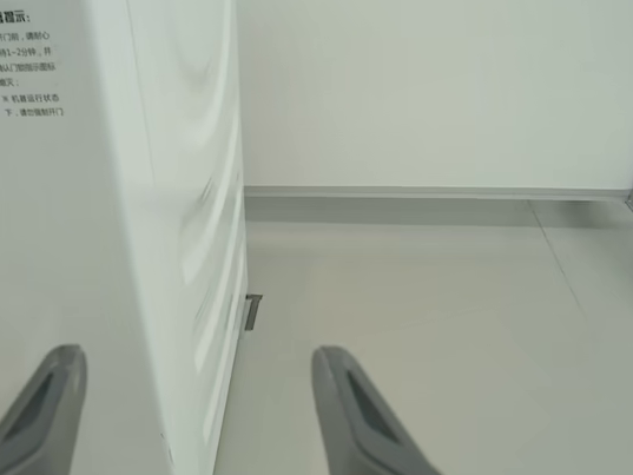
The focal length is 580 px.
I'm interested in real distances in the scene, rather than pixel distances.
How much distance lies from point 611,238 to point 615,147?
129mm

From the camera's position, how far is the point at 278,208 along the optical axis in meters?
1.016

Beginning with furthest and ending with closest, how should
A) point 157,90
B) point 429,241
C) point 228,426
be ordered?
point 429,241 > point 228,426 > point 157,90

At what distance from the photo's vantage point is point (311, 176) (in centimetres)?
90.5

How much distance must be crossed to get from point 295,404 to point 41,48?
473 millimetres

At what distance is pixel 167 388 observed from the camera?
0.330 m

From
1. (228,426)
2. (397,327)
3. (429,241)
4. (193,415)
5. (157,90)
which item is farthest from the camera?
(429,241)

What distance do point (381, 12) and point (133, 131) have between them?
0.607m

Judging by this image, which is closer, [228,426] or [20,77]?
[20,77]

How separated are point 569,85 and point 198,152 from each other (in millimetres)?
607

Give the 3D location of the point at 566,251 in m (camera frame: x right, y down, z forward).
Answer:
(0.339, 0.027, 0.926)

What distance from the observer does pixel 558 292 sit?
834mm

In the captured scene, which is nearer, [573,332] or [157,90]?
[157,90]

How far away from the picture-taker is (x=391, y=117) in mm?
875

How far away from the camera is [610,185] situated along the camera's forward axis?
0.949m

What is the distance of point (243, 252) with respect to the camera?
2.418ft

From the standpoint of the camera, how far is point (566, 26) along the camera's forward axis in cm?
84.1

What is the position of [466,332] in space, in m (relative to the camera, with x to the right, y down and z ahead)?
(0.174, 0.117, 0.747)

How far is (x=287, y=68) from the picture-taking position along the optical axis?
833mm

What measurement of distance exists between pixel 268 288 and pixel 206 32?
41.9cm

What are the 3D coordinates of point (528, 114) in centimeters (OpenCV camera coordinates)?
(26.6, -15.2, 89.0)

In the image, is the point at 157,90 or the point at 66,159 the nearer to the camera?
the point at 66,159

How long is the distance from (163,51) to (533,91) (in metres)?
0.659
